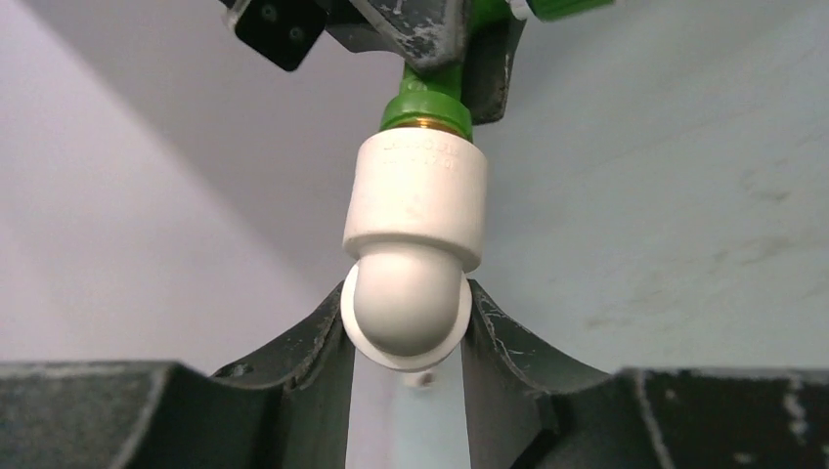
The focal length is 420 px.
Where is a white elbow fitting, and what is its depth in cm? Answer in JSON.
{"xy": [413, 238], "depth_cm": 10.1}
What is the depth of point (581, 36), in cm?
50.2
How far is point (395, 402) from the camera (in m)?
0.750
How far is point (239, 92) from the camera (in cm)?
72.5
